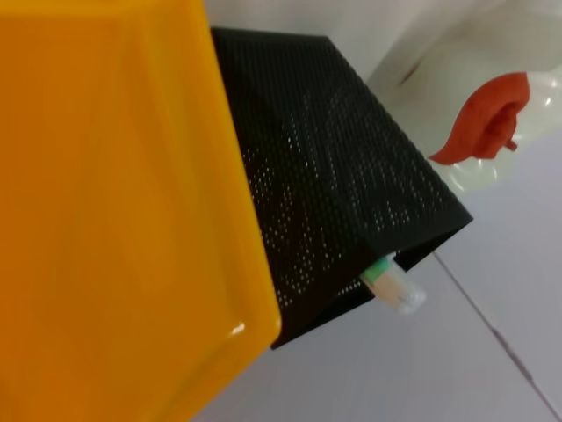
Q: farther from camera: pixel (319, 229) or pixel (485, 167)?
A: Pixel (485, 167) is the farther one.
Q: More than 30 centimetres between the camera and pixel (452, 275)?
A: yes
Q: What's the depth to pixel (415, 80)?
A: Its depth is about 31.8 centimetres.
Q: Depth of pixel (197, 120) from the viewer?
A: Depth: 10.3 centimetres.
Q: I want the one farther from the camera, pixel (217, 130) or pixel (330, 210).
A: Pixel (330, 210), it's more distant.
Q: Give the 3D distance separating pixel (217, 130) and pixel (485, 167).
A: Looks like 39.9 centimetres.
